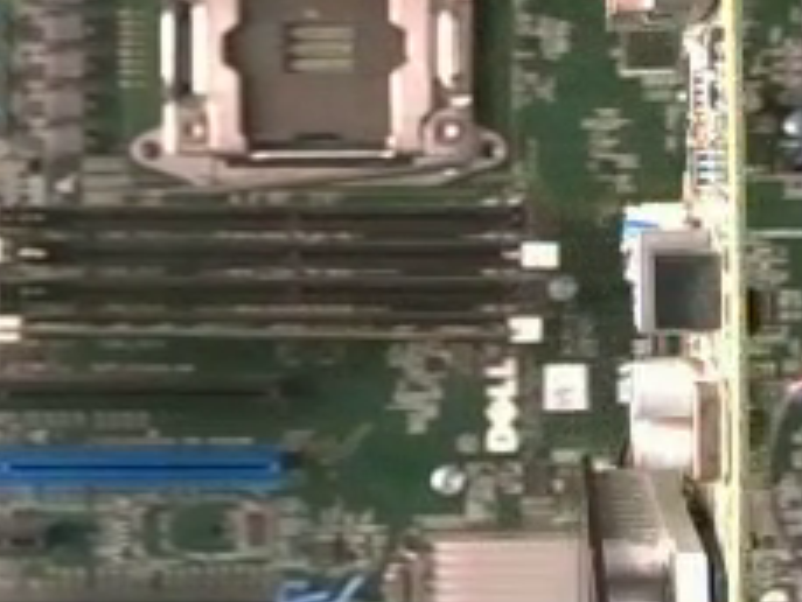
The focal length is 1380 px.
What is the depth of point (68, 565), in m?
0.386
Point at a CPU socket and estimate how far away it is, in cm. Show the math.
Position in the image: (316, 50)
Edges: (161, 51), (472, 45)
Size in pixels = sqrt((472 - 161)^2 + (51 - 45)^2) = 311 px
Physical size ≈ 8.5 cm
Depth = focal length * physical size / size in pixels = 1380 * 8.5 / 311 = 37.7 cm
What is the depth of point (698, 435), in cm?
15.3
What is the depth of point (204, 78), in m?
0.379
